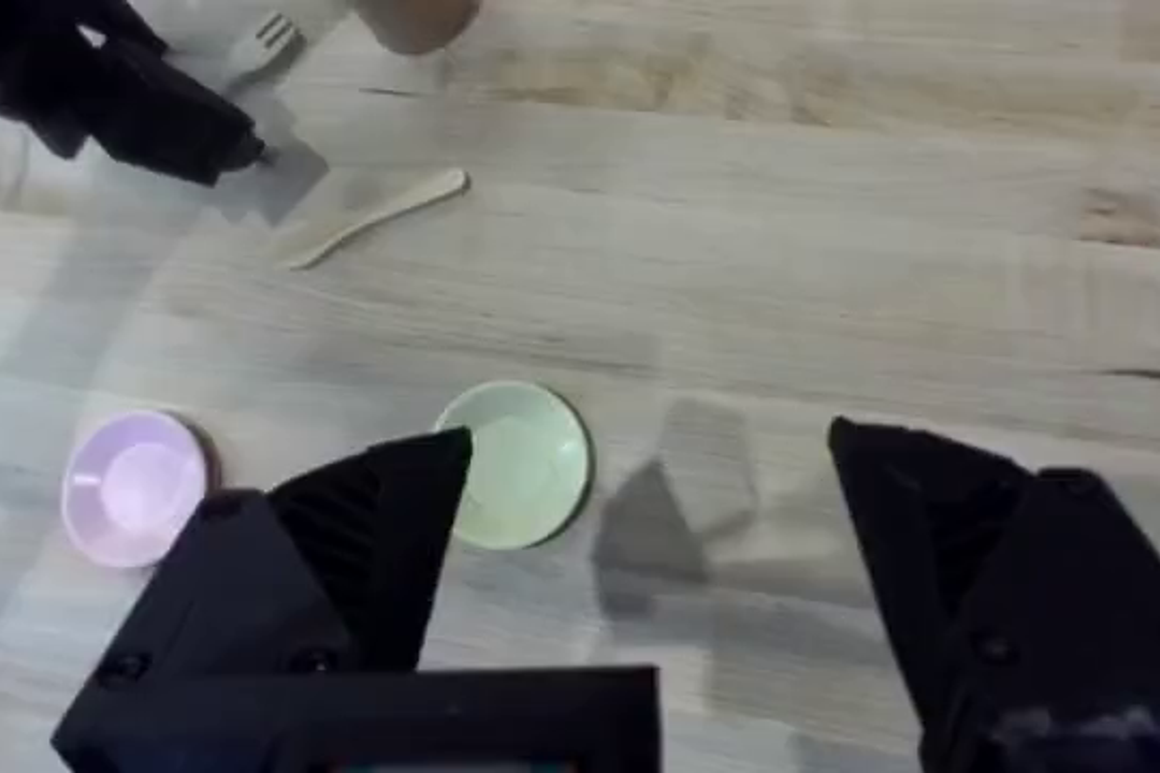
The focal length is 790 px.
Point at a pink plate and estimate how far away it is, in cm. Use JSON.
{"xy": [138, 477], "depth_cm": 40.2}
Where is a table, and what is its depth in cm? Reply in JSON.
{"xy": [656, 516], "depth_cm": 36.7}
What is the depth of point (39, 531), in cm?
40.9
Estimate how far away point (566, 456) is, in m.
0.369
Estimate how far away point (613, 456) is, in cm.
37.4
